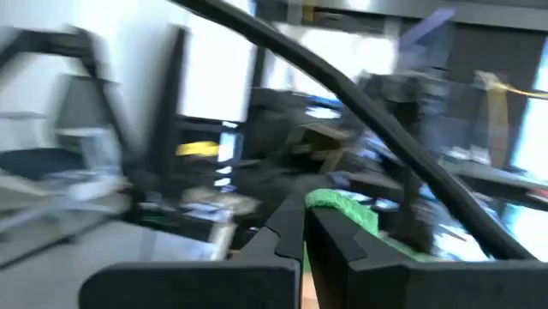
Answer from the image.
Q1. How much distance separates the camera from the point at 350,239?
A1. The depth is 7 cm.

Q2. The point at 70,213 is how far from the camera?
A2. I'd say 208 cm.

Q3. Roughly how far is the point at 212,54 from the point at 24,150 in the actual scene?
A3. About 150 cm, straight-line.

Q4. How far away from the viewer does the point at 24,150 sit?
A4. It's roughly 185 cm from the lens.

Q5. what is distance of the point at 226,95 to the camera
A5. Approximately 239 cm.

Q6. Quick sanity check: the point at 212,54 more than 100 cm out from the camera? Reply YES or NO.
A6. YES

Q7. depth from camera for the point at 15,81
A7. Approximately 193 cm.

Q8. For this image, determine the depth of the point at 141,94.
A8. About 232 cm from the camera.

